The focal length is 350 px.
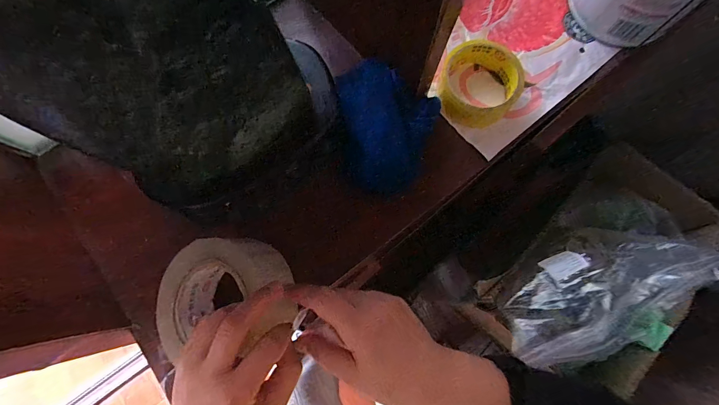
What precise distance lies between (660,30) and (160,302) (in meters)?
0.612

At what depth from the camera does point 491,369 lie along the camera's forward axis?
28.7 centimetres

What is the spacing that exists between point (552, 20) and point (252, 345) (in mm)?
487

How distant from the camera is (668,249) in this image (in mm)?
366

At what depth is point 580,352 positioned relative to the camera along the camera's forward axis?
0.340 meters

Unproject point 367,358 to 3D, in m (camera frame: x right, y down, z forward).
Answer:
(0.006, 0.117, 0.266)

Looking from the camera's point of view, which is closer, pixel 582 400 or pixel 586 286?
pixel 582 400

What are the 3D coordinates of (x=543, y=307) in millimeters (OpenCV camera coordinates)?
(201, 115, 385)

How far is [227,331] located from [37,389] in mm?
1260

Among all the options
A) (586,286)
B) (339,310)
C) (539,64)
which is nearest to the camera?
(339,310)

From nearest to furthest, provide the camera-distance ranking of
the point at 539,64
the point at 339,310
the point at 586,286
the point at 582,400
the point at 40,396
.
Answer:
the point at 339,310 → the point at 582,400 → the point at 586,286 → the point at 539,64 → the point at 40,396

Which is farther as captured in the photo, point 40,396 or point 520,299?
point 40,396

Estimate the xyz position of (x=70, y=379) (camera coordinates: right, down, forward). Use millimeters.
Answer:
(-889, 545, 1087)

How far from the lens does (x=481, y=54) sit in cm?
40.4

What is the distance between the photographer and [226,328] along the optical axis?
25.9cm

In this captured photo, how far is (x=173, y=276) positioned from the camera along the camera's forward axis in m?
0.327

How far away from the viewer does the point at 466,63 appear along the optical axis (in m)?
0.423

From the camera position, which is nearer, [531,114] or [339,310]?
[339,310]

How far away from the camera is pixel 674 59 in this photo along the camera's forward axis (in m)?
0.400

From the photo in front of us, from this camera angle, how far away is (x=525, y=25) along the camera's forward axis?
17.00 inches

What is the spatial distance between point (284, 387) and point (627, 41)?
519 mm

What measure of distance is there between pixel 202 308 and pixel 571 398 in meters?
0.358

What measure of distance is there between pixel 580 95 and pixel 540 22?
0.336 ft
